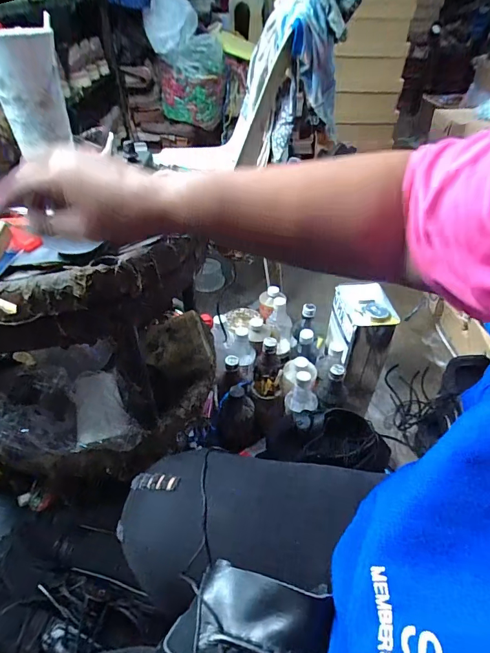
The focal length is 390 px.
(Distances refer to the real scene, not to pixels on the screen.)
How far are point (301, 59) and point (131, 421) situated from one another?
0.754 m

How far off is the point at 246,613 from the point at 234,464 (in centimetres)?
14.2

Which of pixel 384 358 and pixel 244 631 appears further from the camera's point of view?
pixel 384 358

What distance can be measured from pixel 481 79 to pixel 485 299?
2.300m

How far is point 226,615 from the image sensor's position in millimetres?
239

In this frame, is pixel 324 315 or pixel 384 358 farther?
pixel 324 315

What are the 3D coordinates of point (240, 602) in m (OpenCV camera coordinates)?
(-0.003, 0.173, 0.243)

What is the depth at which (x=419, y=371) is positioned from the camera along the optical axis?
1016mm

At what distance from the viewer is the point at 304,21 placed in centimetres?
72.1

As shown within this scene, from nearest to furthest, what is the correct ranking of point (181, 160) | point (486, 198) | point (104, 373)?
1. point (486, 198)
2. point (104, 373)
3. point (181, 160)

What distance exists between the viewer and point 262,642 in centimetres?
22.5

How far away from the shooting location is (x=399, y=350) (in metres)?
1.055

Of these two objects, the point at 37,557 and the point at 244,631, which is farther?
the point at 37,557

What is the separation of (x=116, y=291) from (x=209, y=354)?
0.247 m

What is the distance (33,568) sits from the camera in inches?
22.09

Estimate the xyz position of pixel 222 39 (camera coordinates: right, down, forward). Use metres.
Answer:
(-0.093, -1.159, 1.566)

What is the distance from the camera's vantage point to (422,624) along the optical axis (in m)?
0.158

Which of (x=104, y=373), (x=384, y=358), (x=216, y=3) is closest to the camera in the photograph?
(x=104, y=373)

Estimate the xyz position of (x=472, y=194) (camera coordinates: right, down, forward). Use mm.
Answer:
(133, -77, 226)

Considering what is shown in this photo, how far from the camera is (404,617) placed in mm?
164

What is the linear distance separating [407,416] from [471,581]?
82.0 cm

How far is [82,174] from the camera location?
0.292m

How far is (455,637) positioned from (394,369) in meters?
0.923
